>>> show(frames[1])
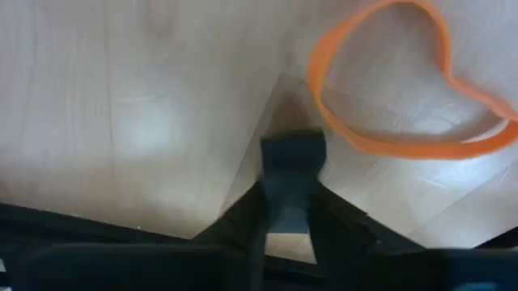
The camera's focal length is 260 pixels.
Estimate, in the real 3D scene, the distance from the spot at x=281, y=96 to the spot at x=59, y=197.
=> 0.116 m
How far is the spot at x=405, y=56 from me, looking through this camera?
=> 0.069 m
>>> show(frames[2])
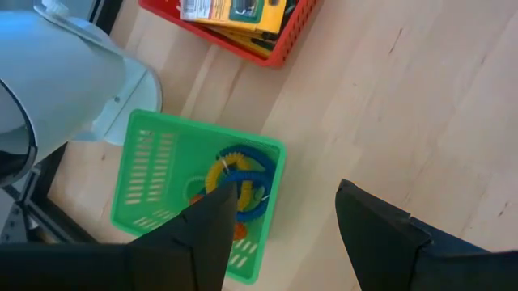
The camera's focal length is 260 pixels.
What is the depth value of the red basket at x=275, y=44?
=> 0.213 m
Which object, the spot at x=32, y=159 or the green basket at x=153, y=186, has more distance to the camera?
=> the green basket at x=153, y=186
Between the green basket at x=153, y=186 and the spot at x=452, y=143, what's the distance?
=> 0.281 m
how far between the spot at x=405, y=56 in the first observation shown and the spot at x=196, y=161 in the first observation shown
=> 0.077 m
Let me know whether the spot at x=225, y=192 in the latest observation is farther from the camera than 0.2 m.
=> no
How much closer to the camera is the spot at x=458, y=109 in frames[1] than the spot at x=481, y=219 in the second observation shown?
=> 0.122 m
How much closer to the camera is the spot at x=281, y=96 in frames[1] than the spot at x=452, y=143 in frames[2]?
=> 0.129 m
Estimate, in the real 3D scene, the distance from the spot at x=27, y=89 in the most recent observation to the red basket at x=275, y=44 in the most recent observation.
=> 0.172 m
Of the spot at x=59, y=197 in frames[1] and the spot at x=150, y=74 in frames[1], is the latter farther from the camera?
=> no
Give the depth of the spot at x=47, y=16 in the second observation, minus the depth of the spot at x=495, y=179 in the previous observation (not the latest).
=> 0.097 m
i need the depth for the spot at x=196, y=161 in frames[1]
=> 0.101 m
